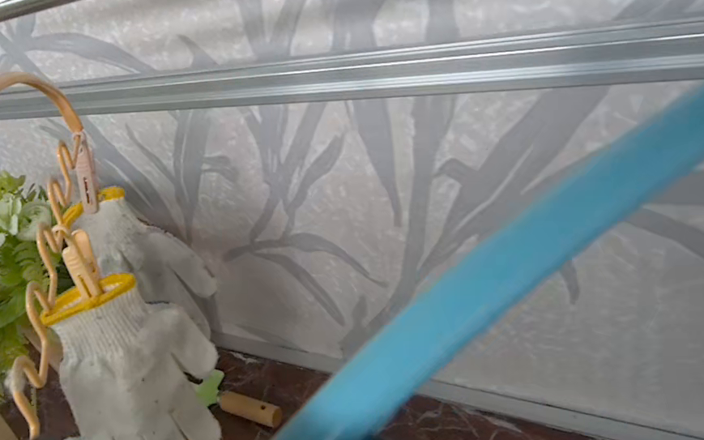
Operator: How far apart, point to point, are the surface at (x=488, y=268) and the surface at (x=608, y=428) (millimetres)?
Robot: Roughly 617 mm.
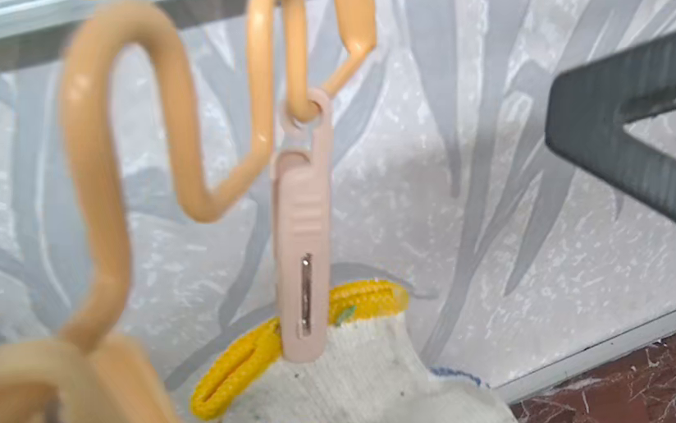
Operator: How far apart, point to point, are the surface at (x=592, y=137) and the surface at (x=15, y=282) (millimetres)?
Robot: Roughly 349 mm.
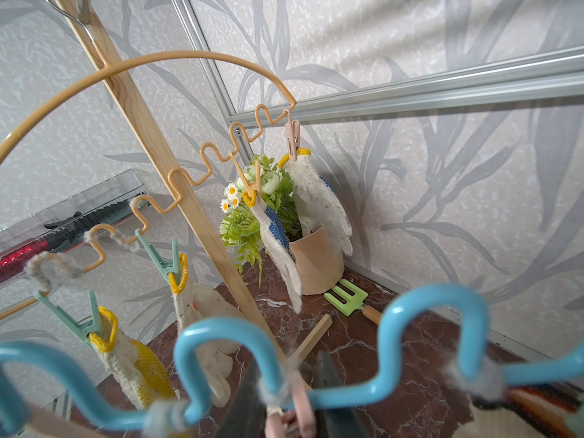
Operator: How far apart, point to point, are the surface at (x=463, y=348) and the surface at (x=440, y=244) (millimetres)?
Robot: Roughly 411 mm.
